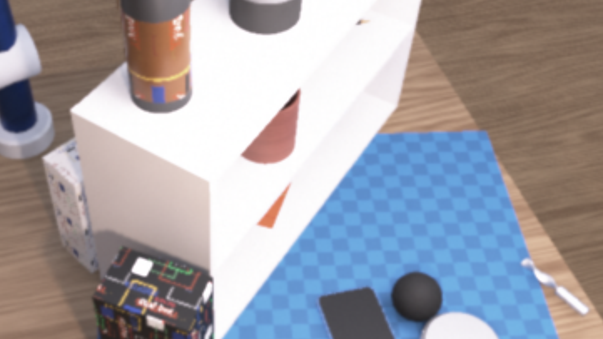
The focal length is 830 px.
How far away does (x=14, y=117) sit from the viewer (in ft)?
3.48

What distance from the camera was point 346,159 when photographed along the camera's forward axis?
3.709 feet

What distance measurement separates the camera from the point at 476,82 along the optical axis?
247.2cm

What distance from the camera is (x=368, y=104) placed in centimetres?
120.5

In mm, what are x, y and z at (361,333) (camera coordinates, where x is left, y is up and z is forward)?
(-66, -184, 953)

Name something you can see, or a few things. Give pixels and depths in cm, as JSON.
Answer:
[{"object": "bottle", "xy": [157, 22], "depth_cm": 68.3}, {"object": "box", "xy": [156, 329], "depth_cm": 76.3}]

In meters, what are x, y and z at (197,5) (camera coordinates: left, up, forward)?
(0.110, 0.174, 0.875)

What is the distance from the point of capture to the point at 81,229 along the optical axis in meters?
0.92

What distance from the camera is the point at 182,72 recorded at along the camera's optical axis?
0.74 m

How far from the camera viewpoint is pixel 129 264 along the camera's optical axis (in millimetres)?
788

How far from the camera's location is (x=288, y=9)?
32.83 inches

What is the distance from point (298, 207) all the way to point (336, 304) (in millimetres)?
148
